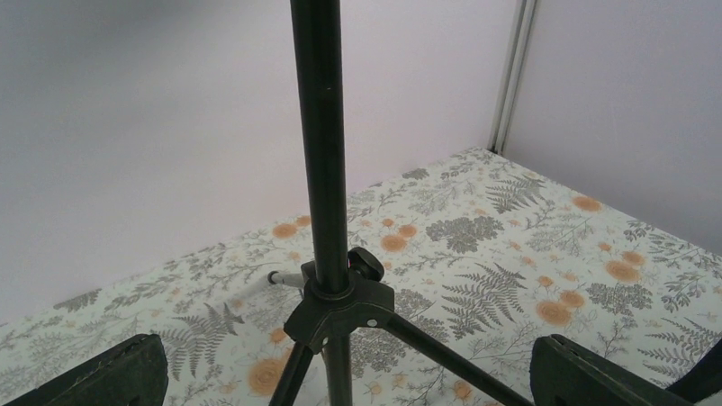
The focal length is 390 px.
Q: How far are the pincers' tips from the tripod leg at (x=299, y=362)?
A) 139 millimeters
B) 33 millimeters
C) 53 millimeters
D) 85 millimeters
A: A
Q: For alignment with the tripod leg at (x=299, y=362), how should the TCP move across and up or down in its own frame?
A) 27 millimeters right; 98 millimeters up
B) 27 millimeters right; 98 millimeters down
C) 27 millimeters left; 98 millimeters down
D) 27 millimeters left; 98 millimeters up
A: C
